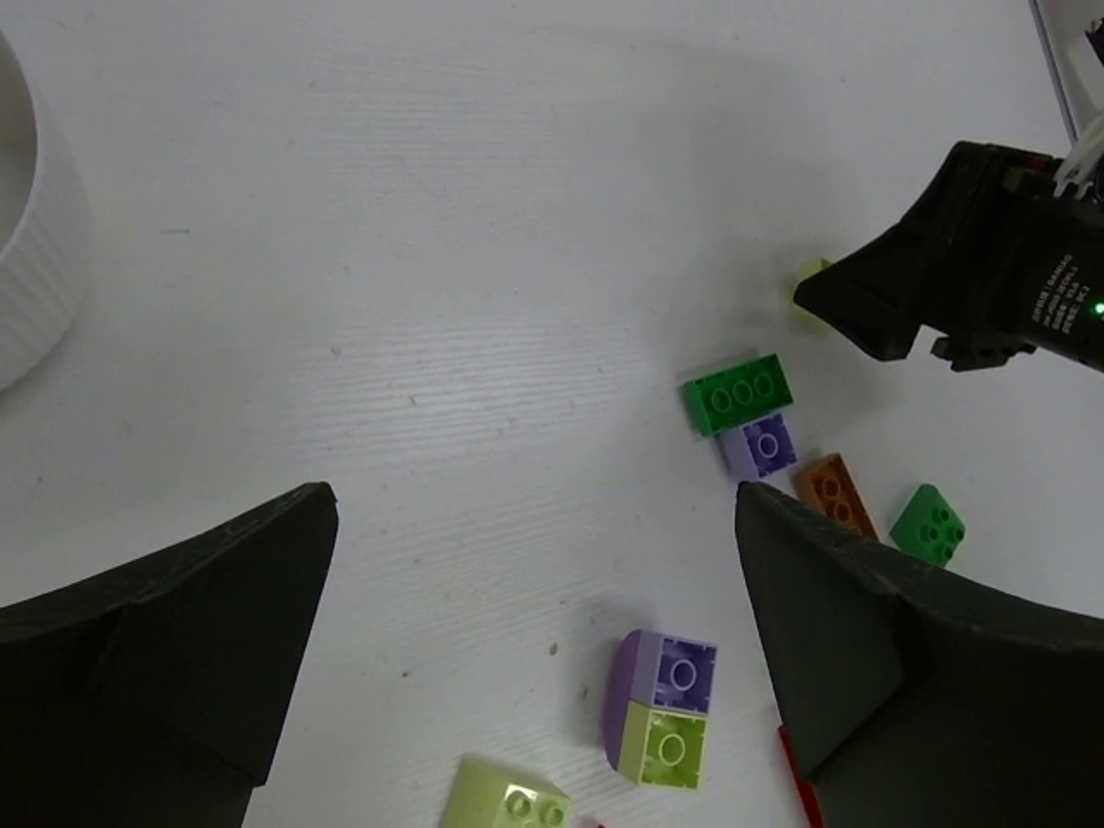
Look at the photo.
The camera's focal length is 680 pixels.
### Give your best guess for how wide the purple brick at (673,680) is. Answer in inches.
About 1.4 in, judging by the image.

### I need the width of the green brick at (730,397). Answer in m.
Around 0.031 m across.

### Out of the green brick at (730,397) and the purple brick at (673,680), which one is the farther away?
I'd go with the green brick.

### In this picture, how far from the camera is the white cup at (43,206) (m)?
Its depth is about 0.195 m.

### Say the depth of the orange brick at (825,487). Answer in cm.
40.1 cm.

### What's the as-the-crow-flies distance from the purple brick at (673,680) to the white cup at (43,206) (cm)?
Estimated: 28.9 cm.

